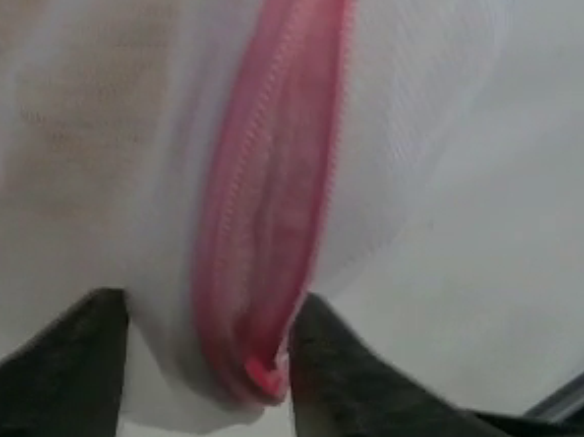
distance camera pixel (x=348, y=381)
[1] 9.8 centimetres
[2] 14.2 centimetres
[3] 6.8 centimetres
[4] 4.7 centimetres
1
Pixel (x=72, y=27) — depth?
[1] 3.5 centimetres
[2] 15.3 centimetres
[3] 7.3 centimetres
2
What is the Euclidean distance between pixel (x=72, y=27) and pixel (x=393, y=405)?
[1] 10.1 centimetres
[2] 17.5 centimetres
1
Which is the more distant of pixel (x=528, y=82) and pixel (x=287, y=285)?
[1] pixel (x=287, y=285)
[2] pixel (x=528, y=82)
2
